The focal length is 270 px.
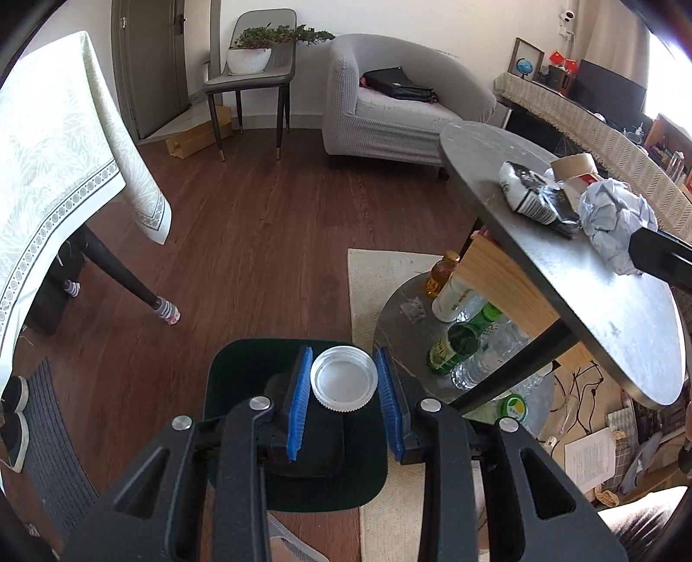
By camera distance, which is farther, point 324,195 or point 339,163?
point 339,163

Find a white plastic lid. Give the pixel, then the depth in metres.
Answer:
[343, 381], 0.128 metres

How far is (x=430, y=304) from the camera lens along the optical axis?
22.84 inches

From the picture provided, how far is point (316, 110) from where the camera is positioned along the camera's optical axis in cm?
135.1

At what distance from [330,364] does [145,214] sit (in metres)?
0.434

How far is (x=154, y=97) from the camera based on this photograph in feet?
4.345

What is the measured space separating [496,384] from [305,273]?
24.15 inches

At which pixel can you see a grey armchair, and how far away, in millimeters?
[389, 113], 862 millimeters

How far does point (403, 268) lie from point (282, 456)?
0.789 metres

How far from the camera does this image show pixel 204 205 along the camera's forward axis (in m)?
0.927

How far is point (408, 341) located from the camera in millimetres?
522

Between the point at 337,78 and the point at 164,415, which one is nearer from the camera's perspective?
the point at 164,415

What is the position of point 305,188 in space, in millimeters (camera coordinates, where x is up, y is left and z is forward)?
(404, 158, 1034)

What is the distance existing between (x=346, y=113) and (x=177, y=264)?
2.683ft

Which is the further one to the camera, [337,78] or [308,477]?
[337,78]

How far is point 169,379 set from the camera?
528mm

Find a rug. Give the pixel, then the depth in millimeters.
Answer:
(372, 277), 784 millimeters

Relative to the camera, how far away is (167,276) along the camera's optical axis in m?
0.709

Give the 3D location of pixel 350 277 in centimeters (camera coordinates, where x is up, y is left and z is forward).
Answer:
(2.7, -1.9, 77.6)

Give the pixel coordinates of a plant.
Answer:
(250,59)

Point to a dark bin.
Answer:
(241,389)

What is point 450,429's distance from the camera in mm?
65
